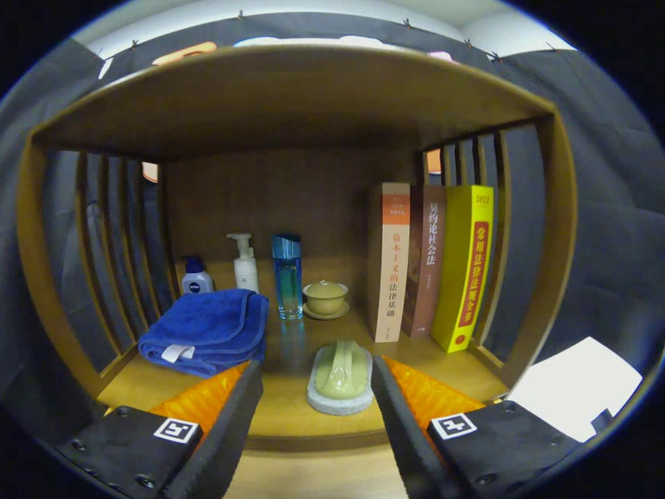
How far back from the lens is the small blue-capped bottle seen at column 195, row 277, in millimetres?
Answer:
roughly 451mm
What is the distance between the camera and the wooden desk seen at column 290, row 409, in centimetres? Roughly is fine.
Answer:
roughly 24cm
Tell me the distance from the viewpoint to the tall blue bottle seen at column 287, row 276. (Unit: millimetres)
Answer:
roughly 458mm
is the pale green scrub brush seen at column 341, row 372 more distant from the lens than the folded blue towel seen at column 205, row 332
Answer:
nope
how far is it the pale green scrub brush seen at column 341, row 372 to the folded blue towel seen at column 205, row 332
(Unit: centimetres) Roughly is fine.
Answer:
roughly 20cm
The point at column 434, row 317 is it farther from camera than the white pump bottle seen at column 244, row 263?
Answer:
nope
